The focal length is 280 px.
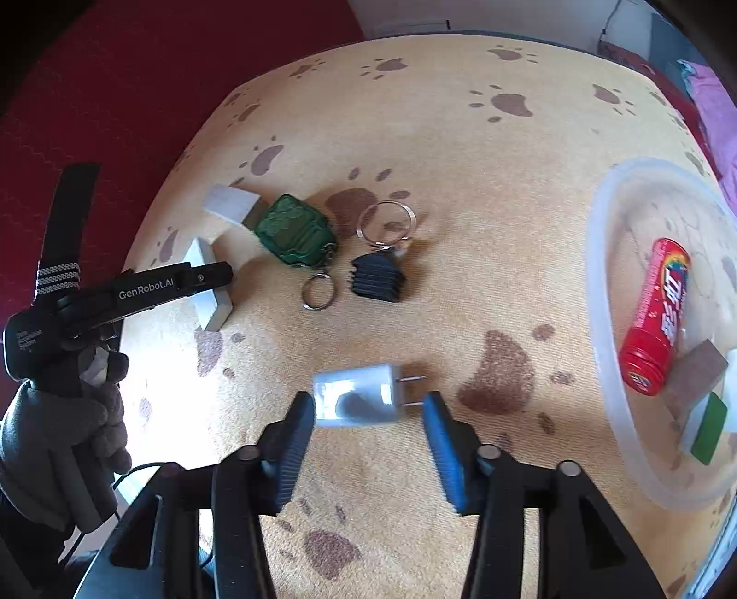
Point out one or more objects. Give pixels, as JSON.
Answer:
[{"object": "clear tub", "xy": [599, 295]}, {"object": "red tube", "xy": [658, 317]}, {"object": "loose key ring", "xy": [387, 221]}]

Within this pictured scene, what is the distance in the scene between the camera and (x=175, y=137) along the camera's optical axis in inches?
13.31

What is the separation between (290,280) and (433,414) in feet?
0.45

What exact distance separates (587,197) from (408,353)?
0.17m

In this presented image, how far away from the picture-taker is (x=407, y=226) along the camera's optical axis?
0.566 feet

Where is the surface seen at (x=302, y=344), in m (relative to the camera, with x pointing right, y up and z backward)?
(-0.043, -0.012, -0.176)

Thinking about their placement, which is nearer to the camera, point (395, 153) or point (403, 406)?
point (403, 406)

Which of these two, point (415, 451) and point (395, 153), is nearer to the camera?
point (415, 451)

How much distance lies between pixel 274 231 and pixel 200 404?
14.8 cm

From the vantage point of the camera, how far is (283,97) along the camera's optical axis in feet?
0.94

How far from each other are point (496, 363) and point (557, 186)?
130mm

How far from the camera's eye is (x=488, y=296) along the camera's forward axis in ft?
0.48

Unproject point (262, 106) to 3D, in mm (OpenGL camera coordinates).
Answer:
(-155, 316, -299)

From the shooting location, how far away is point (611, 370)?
0.293 feet

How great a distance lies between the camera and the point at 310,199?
0.674ft

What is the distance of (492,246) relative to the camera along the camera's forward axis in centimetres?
15.2

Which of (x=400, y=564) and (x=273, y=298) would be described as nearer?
(x=400, y=564)

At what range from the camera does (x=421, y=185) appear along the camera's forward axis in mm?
177
